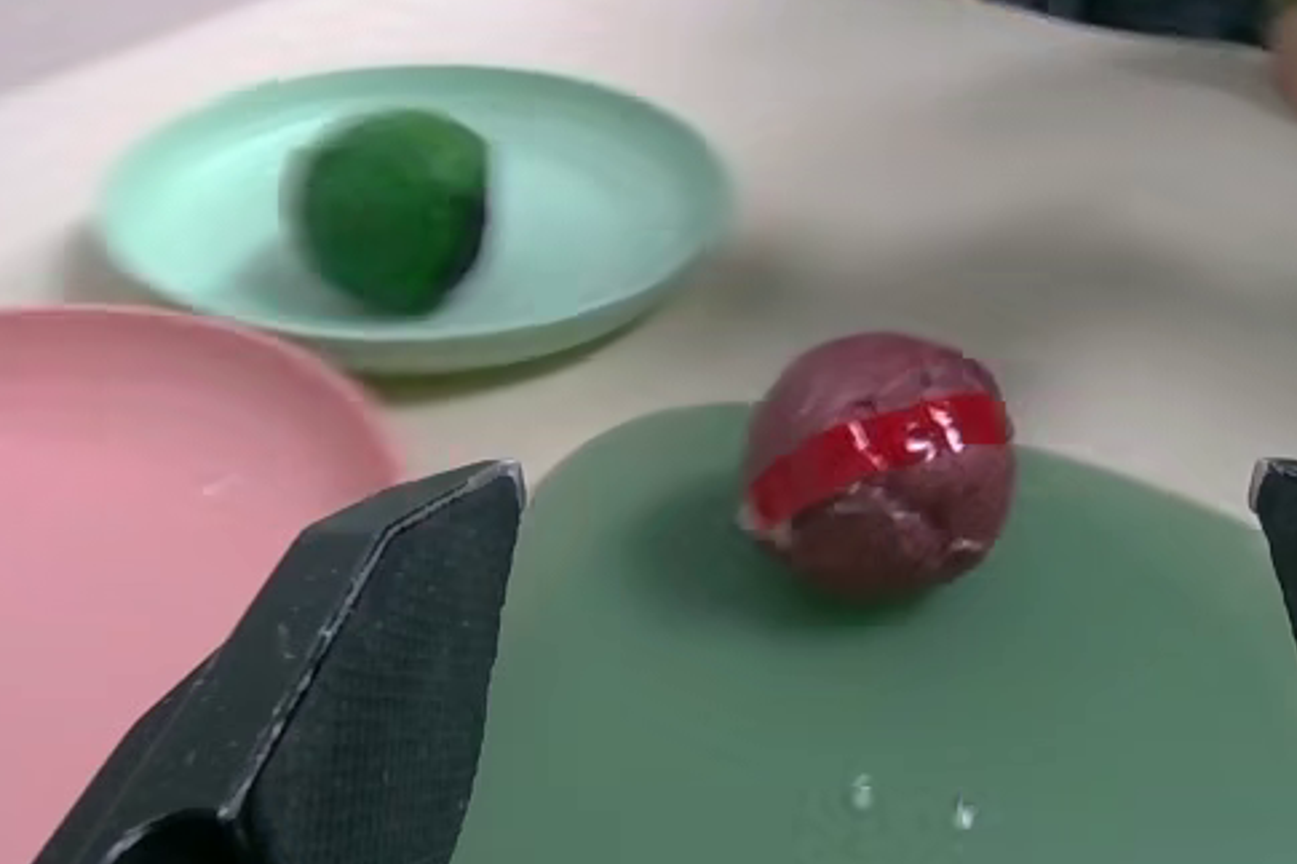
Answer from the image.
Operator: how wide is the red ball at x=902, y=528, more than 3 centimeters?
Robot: Yes
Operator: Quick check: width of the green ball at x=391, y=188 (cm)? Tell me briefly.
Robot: The green ball at x=391, y=188: about 5.5 centimeters.
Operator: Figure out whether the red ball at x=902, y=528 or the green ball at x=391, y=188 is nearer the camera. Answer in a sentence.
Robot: The red ball is nearer.
